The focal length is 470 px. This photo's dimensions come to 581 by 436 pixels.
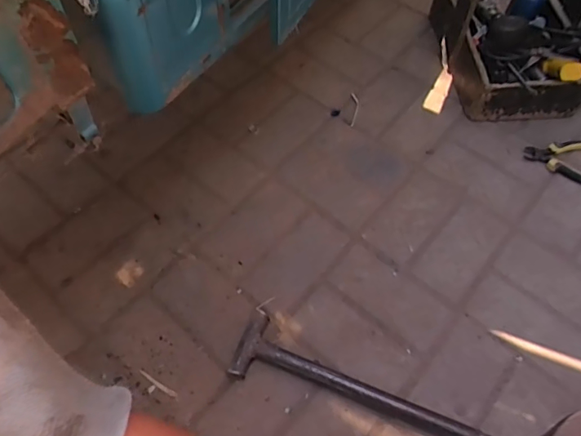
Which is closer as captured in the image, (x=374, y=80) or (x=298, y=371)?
(x=298, y=371)

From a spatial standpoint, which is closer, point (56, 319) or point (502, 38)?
point (56, 319)

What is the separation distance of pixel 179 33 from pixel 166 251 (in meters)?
0.355

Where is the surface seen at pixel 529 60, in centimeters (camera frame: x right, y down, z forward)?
(44.3, -29.3, 85.5)

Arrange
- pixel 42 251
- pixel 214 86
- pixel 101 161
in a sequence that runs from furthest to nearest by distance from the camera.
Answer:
pixel 214 86 → pixel 101 161 → pixel 42 251

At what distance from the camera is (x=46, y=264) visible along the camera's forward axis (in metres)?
0.755

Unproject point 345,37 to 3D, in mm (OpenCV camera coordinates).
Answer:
(123, -405, 1035)

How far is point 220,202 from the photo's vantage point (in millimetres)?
824

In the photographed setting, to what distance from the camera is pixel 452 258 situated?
77.2 centimetres

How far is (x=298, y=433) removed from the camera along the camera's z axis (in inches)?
25.56

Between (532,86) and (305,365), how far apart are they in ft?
1.983

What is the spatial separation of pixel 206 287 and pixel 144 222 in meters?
0.164

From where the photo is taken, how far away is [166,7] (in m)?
0.535

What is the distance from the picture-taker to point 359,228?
801mm

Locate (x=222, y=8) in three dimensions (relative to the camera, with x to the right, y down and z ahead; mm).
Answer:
(-92, -282, 618)

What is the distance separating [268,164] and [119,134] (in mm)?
290

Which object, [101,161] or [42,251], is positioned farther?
[101,161]

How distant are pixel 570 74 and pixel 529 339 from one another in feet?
1.451

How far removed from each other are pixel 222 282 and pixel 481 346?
1.331 feet

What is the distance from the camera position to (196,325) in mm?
716

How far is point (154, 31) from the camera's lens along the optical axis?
538 mm

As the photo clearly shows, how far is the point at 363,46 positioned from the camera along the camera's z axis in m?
1.015

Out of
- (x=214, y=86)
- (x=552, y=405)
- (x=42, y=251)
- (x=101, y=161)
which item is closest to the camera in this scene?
(x=552, y=405)
